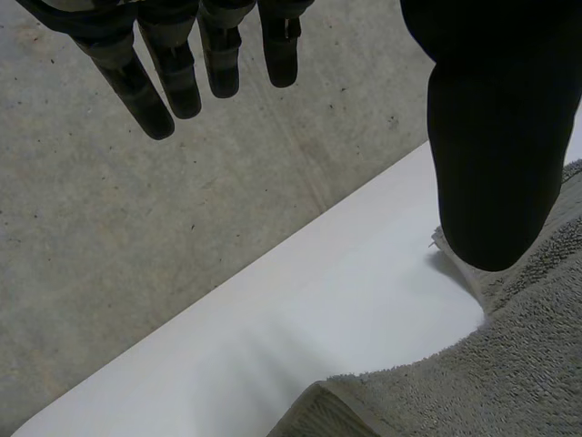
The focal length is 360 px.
Q: Estimate how far from the lens the spot at pixel (302, 103) is.
A: The camera sees the spot at pixel (302, 103) at a depth of 0.600 metres.
Q: Work out how far the spot at pixel (354, 262) is from the camera's viewpoint.
A: The spot at pixel (354, 262) is at a depth of 0.443 metres.
Q: Is the spot at pixel (386, 117) or the concrete wall at pixel (137, 228) the nearer one?
A: Weighing the spot at pixel (386, 117) against the concrete wall at pixel (137, 228) for camera distance, the nearer is the concrete wall at pixel (137, 228).
Q: The spot at pixel (417, 177) — depth?
A: The depth at the spot at pixel (417, 177) is 0.579 metres.
Q: how far is it the spot at pixel (201, 308) to the concrete wall at pixel (137, 228)
A: distance from the spot at pixel (201, 308) to the concrete wall at pixel (137, 228) is roughly 0.146 metres
